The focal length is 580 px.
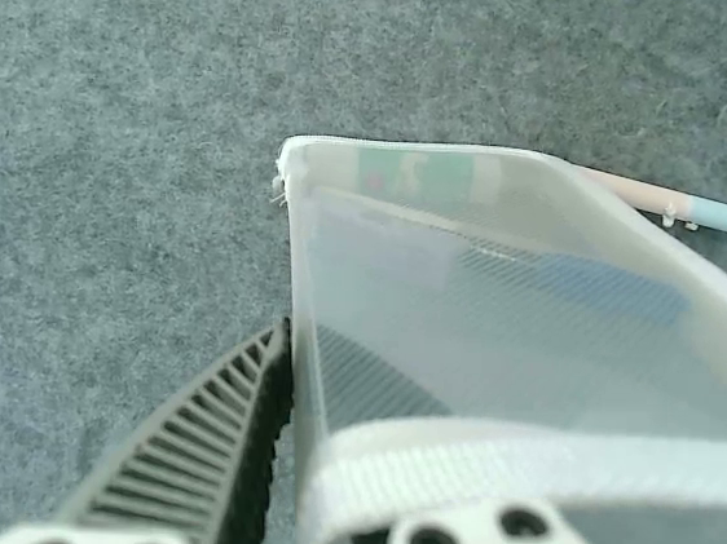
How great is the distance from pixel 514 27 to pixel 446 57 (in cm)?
3.8

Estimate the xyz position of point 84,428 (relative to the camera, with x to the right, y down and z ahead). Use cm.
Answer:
(-12.1, 6.8, 25.3)

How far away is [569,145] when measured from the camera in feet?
0.930

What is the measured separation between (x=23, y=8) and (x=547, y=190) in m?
0.266

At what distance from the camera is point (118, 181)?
27.1 cm

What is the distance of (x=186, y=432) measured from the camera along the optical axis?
0.094 meters

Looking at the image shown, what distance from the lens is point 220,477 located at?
0.277 feet

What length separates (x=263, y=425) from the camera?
0.342 feet

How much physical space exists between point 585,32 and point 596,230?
0.113m

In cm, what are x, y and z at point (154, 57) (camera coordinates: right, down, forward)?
(-10.1, -10.4, 28.2)

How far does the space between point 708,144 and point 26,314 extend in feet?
1.076

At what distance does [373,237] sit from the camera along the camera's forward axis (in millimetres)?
243

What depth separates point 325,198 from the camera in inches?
10.39

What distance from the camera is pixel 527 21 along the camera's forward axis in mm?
292

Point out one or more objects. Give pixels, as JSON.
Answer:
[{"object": "soft pouch", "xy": [488, 336]}]
